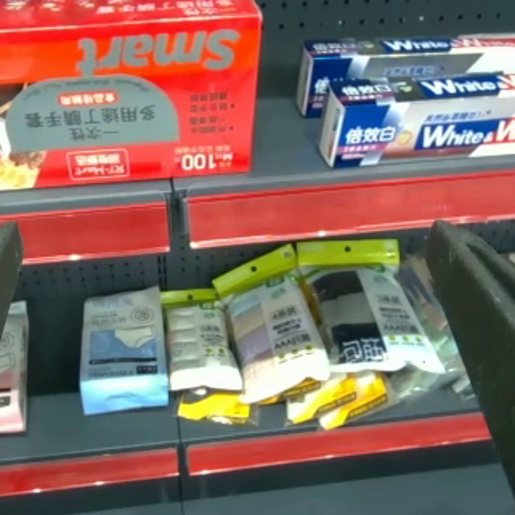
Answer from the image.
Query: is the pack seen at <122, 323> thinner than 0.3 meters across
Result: yes
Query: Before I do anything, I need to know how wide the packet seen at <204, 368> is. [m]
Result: About 0.09 meters, judging by the image.
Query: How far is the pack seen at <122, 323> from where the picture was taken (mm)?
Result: 804 millimeters from the camera.
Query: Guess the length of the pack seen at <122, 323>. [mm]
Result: I'd guess 182 millimeters.
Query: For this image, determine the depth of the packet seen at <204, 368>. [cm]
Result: Somewhere near 77 centimeters.
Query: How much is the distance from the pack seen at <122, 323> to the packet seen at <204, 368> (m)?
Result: Around 0.14 meters, point to point.
